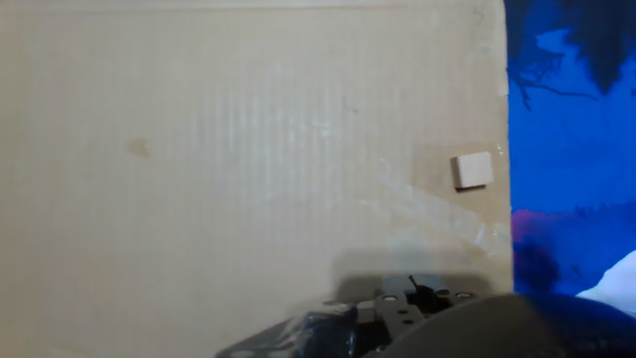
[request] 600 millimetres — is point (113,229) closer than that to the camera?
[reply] Yes.
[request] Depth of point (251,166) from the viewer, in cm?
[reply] About 30.6 centimetres.
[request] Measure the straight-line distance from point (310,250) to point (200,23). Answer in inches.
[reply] About 6.5 inches.
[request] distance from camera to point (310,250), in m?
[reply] About 0.303 metres.
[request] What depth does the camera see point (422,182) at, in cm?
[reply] About 30.4 centimetres.
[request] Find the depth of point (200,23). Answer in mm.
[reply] About 312 millimetres.
